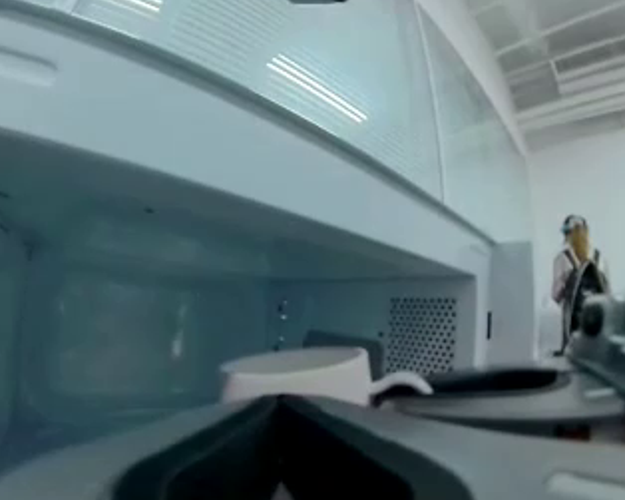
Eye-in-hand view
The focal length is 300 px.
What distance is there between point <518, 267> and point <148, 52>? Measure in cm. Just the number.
30.4

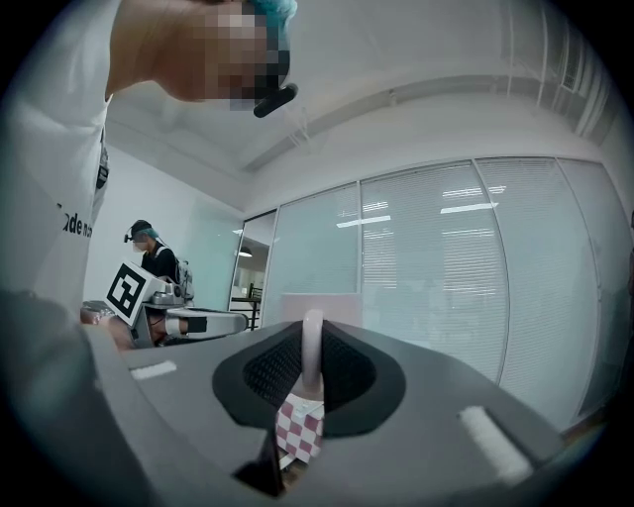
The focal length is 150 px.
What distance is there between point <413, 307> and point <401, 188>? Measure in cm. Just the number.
109.4

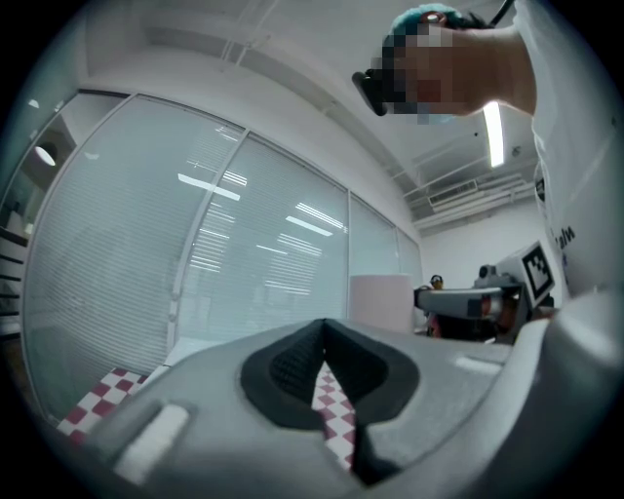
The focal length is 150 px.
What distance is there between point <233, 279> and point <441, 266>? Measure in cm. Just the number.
374.3

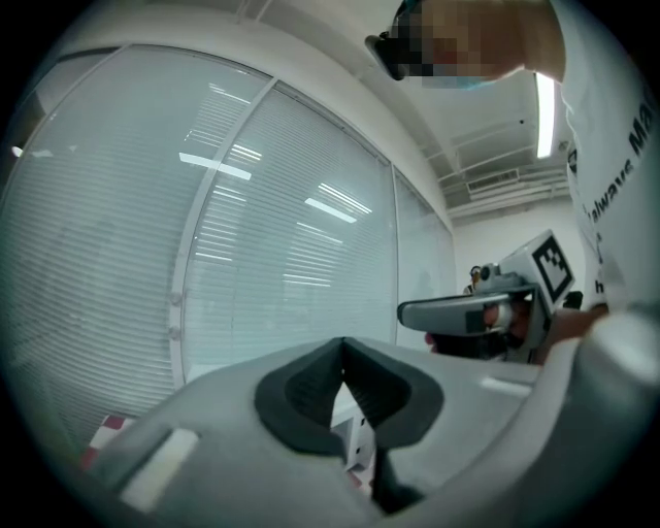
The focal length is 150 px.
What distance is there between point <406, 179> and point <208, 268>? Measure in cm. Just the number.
194.0

